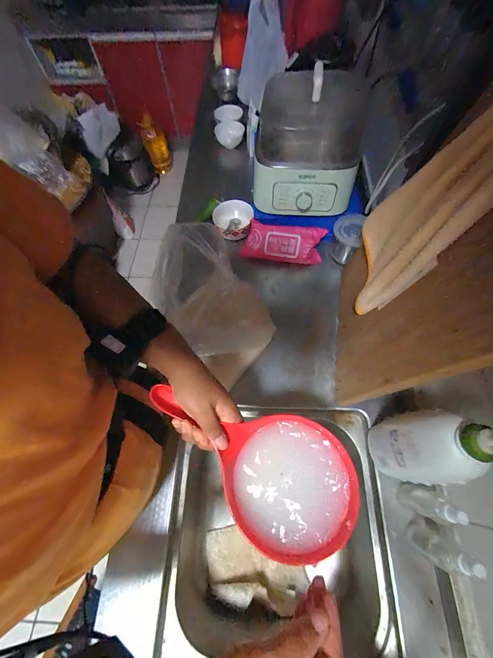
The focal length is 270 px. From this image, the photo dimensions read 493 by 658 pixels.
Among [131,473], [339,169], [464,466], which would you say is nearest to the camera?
[464,466]

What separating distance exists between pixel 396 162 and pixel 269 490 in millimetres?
645

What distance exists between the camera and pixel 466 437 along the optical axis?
293mm

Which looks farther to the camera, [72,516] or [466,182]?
[466,182]

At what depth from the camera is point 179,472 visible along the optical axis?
0.507 metres

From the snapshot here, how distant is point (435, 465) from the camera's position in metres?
0.336

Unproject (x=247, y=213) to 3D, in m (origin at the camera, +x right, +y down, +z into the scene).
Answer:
(0.001, -0.318, 0.744)

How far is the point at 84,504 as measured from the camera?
10.46 inches

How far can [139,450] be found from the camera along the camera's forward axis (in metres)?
0.367

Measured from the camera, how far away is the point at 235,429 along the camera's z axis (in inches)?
13.40

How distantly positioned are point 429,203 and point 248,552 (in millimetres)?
740

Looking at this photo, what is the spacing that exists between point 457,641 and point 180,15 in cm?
248.3

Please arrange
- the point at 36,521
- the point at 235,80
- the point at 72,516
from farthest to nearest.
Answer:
the point at 235,80 → the point at 72,516 → the point at 36,521

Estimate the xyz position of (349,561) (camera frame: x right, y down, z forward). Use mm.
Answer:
(242, 545, 635)

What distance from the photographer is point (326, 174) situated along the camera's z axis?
1.809ft

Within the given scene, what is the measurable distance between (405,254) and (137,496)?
497 millimetres

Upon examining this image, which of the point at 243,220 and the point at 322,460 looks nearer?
the point at 322,460

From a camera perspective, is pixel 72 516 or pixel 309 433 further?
pixel 309 433

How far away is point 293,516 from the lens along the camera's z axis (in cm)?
32.4

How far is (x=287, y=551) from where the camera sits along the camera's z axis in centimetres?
31.1

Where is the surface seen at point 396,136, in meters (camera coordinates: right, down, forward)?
(0.381, -0.486, 0.686)

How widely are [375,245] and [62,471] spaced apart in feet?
1.743

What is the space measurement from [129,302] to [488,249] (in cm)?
41.8
